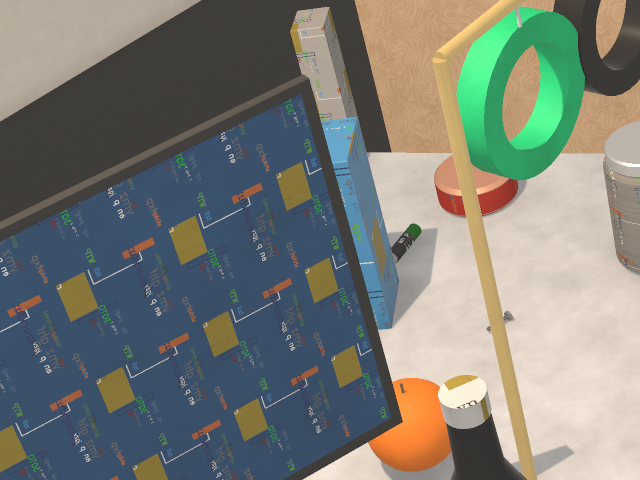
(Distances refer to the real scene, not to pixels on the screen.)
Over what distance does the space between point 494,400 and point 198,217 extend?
1.384 ft

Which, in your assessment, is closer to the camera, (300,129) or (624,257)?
(300,129)

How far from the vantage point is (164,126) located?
3842 mm

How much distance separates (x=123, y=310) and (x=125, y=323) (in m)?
0.01

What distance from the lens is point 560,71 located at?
41.94 inches

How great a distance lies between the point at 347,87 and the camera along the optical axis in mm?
1685

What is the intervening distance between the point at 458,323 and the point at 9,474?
1.741 ft

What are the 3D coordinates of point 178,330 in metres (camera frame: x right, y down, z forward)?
(-0.100, 0.064, 1.092)

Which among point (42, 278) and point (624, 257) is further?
point (624, 257)

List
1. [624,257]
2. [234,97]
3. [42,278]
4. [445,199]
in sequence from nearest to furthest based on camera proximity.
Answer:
[42,278] < [624,257] < [445,199] < [234,97]

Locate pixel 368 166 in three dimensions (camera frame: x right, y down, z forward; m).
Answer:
(0.046, -0.069, 1.453)

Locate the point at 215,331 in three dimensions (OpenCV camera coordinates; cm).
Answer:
(-7.5, 6.6, 110.8)

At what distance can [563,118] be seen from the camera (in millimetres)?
1071

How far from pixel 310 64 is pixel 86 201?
2.168 ft

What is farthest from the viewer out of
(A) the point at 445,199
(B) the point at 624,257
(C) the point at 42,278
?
(A) the point at 445,199

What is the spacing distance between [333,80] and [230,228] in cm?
59.5

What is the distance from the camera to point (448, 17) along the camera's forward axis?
6.355ft

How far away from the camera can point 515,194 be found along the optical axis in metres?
1.60

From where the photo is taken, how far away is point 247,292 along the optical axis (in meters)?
1.11

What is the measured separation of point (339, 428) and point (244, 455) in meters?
0.08

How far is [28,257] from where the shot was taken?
100.8 cm

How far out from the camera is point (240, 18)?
422.5cm
